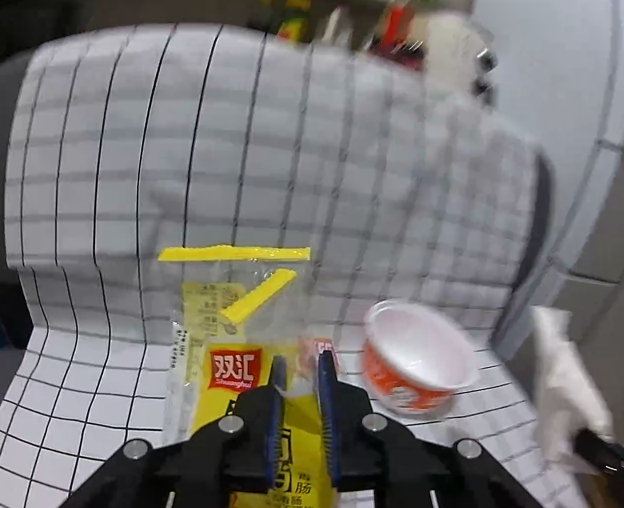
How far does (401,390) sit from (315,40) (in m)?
0.683

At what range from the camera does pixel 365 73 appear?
30.1cm

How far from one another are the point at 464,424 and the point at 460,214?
26.6 centimetres

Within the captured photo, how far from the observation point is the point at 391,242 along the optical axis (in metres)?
0.355

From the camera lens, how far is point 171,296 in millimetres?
301

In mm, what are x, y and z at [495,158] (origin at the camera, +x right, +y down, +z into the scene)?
(259, -142, 366)

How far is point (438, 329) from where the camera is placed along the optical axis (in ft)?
1.222

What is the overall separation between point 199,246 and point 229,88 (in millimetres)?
157

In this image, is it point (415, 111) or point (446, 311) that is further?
point (446, 311)

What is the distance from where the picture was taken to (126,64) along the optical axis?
21.9 centimetres

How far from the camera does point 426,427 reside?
0.955 ft

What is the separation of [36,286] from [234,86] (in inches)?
12.21

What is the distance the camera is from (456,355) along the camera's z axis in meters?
0.334

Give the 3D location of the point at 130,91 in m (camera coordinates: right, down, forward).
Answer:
(-0.168, -0.161, 0.227)

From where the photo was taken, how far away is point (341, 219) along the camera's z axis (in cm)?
32.5

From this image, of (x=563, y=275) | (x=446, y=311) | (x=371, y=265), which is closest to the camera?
(x=371, y=265)

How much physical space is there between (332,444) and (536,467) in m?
0.392

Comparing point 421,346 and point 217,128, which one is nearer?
point 217,128

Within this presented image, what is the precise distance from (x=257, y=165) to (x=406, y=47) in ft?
1.471

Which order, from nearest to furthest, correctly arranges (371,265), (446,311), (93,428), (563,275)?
(93,428) < (371,265) < (446,311) < (563,275)

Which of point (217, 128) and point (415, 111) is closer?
point (217, 128)

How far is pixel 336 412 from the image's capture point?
80 millimetres

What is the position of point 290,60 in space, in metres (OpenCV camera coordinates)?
(-0.019, -0.198, 0.269)
